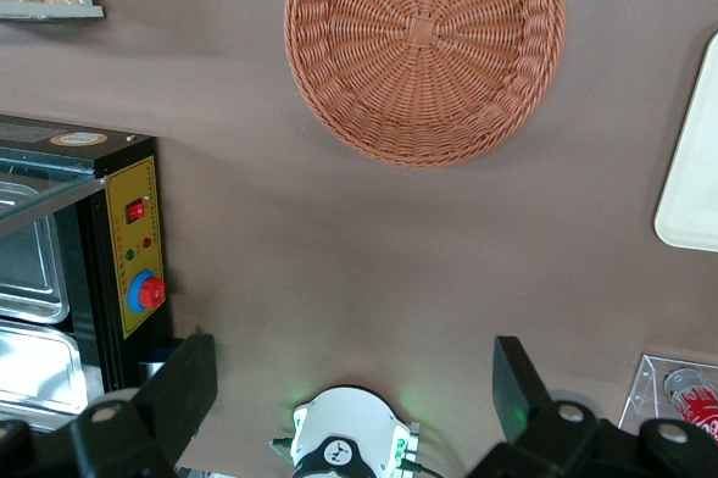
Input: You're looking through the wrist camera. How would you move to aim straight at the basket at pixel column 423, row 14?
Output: 4.8 cm to the right, 18.7 cm up
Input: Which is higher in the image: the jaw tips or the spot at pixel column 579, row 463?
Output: the jaw tips
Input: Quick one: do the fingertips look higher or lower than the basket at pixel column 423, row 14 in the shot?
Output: lower
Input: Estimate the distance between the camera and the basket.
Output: 52.6 cm
